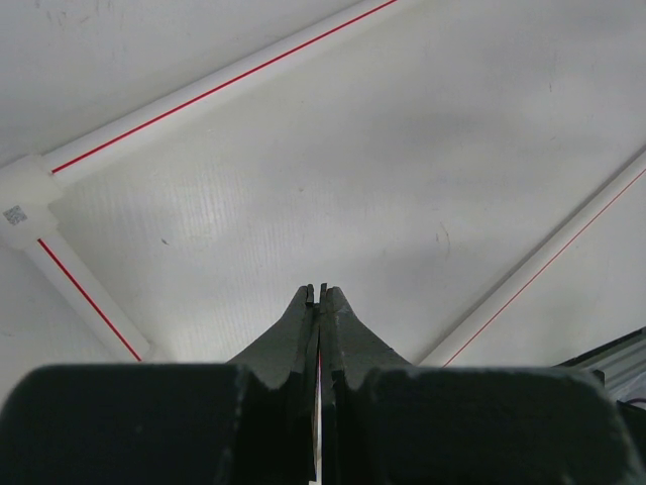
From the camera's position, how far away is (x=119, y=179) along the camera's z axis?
31.3cm

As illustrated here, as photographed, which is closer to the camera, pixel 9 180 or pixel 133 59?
pixel 9 180

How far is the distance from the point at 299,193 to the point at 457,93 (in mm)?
233

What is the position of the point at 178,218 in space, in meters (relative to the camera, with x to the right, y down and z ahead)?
(-0.126, -0.026, 0.336)

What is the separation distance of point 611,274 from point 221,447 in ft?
2.523

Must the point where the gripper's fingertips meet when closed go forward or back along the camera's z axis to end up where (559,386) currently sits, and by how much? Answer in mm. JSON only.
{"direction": "back", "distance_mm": 117}

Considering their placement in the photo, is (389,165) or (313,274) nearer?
(313,274)

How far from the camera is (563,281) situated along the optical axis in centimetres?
58.3

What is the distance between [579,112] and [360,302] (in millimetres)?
437

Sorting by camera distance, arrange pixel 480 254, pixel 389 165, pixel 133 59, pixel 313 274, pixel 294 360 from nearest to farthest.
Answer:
pixel 294 360 → pixel 133 59 → pixel 313 274 → pixel 389 165 → pixel 480 254

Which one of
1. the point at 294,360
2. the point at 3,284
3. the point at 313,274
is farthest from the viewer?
the point at 313,274

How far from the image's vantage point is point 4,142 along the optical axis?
27.8cm

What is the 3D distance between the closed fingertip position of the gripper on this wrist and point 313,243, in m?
0.248

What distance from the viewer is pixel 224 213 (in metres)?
0.354

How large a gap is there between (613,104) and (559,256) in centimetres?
25.1

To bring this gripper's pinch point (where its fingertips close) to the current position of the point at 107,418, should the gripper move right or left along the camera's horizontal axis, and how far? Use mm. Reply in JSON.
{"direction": "left", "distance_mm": 16}

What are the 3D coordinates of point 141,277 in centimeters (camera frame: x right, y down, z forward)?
(-15.4, 2.4, 32.8)

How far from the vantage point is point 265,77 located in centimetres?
33.9

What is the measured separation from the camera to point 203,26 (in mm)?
328

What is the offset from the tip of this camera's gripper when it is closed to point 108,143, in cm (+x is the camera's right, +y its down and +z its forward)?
(-15.6, -9.3, 13.5)

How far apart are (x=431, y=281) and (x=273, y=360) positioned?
415mm

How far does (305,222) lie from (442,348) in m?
0.235

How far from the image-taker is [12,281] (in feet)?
0.944

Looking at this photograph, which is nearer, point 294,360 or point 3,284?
point 294,360

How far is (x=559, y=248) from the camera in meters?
0.557

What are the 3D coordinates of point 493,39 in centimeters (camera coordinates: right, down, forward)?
(20.2, -25.4, 47.6)

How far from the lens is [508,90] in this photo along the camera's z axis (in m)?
0.497
